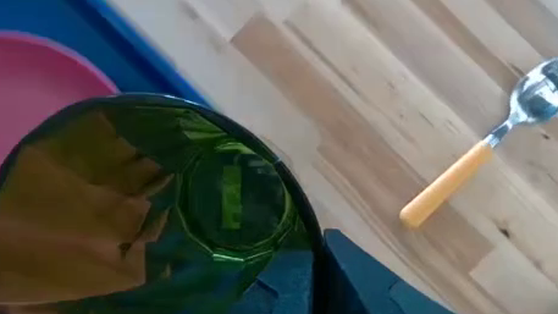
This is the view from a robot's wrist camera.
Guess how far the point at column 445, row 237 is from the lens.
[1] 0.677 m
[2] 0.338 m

2

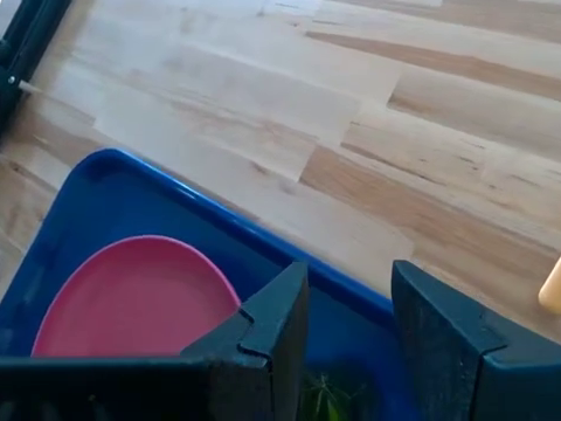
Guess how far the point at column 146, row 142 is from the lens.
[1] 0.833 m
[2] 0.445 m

2

